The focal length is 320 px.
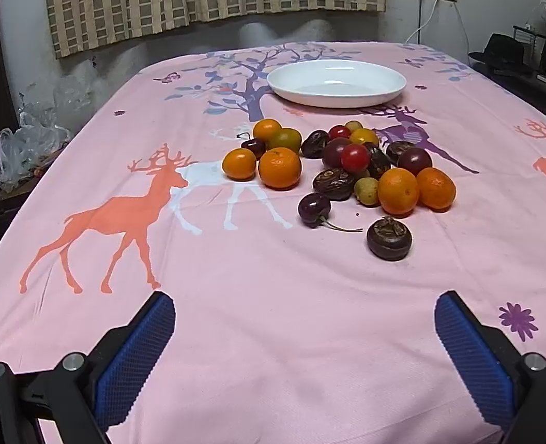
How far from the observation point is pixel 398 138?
0.40 metres

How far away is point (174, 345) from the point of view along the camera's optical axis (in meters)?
0.20

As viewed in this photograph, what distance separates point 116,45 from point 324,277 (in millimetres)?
1384

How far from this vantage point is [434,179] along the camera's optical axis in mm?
273

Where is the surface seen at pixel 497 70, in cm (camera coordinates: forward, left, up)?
(104.9, -99.9, 67.8)

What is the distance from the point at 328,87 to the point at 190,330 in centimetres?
50.4

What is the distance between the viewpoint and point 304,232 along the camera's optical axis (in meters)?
0.28

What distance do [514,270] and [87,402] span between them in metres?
0.29

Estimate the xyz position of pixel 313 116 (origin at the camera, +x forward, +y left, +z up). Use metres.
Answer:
(0.462, -0.059, 0.159)

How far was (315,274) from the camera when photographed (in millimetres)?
242

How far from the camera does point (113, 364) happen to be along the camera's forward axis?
0.233 ft

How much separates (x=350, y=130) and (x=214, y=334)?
0.995 ft

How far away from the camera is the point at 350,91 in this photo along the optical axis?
0.53 m

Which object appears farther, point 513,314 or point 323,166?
point 323,166

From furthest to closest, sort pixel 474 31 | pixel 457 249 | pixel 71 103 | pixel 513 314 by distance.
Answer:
1. pixel 474 31
2. pixel 71 103
3. pixel 457 249
4. pixel 513 314

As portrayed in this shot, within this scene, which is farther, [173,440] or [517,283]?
[517,283]

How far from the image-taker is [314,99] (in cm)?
45.6

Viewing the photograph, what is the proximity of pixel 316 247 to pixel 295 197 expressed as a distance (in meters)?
0.07

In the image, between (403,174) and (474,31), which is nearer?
(403,174)

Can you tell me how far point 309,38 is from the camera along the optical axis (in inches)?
46.59

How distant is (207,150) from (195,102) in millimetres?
195

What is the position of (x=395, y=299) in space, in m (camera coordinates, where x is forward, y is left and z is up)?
(0.212, -0.087, -0.057)

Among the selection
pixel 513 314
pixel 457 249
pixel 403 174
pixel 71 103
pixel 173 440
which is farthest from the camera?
pixel 71 103
